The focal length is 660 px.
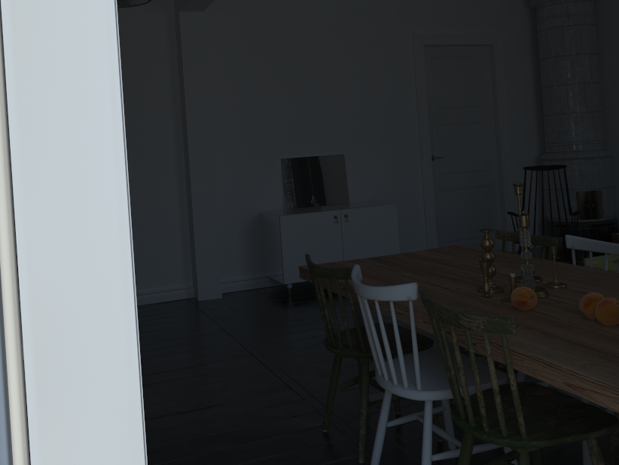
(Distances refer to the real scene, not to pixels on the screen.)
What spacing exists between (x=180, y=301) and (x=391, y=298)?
13.4ft

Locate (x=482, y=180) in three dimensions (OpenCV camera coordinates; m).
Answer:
(1.95, -0.59, 7.54)

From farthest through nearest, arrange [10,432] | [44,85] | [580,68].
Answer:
[580,68] → [10,432] → [44,85]

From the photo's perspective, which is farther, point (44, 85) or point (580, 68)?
point (580, 68)

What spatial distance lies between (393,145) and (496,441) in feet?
17.0

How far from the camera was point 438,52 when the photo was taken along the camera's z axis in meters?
7.19

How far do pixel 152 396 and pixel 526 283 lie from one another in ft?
7.29

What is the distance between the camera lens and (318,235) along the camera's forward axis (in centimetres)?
615

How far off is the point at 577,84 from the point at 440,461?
545cm

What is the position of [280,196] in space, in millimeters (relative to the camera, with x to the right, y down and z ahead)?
(-287, -358, 6570)

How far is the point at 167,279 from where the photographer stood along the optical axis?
6.22m

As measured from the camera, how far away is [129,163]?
5.97m

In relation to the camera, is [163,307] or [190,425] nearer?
[190,425]

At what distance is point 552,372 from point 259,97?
496 cm

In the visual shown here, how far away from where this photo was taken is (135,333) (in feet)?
0.98

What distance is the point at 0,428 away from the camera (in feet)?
0.83

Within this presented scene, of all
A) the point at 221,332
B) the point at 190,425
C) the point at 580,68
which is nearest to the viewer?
the point at 190,425

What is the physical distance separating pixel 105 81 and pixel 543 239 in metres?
3.33

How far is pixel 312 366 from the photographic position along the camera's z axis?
4.18 meters

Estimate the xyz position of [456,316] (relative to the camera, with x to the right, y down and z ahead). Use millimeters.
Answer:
(440, 248, 2058)

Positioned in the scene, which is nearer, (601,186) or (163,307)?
(163,307)

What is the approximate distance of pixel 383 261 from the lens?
354 centimetres

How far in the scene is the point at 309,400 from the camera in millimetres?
3646
